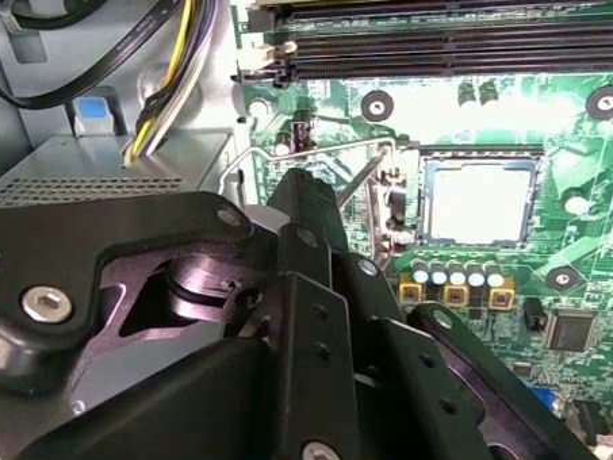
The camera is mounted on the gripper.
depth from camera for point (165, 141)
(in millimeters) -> 219 mm
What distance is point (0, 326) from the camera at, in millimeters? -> 61 mm
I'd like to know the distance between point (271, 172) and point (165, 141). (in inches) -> 1.8 in
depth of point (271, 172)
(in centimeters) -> 22.0 cm
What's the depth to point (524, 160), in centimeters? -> 19.7 cm
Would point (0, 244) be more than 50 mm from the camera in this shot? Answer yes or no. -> Yes
